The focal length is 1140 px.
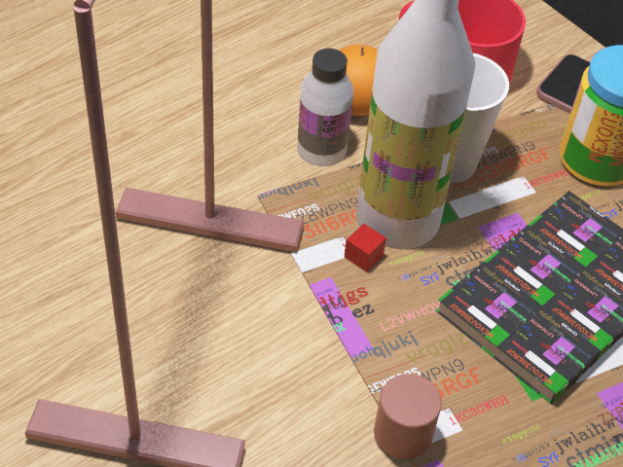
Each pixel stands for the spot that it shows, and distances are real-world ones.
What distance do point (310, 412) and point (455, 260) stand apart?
199 millimetres

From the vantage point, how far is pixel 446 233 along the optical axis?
1.00 meters

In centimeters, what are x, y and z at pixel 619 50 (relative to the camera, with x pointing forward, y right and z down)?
(100.0, 27.3, -16.2)

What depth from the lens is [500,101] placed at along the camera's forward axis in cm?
96.5

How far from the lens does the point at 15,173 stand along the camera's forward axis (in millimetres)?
1024

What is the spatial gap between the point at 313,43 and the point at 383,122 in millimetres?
295

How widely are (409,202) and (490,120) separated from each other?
109 millimetres

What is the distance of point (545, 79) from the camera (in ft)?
3.71

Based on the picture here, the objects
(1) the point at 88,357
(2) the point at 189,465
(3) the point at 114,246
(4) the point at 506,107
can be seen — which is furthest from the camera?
(4) the point at 506,107

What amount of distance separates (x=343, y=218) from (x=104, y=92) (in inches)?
10.67

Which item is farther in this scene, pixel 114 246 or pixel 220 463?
pixel 220 463

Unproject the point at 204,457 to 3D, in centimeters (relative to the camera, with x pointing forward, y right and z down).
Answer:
(83.9, -7.8, 16.5)

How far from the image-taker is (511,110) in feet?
3.65

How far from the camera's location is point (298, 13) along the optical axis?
1188 millimetres

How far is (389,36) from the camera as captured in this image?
859mm

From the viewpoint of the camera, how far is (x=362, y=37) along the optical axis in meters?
1.17

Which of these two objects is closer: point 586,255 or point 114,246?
point 114,246
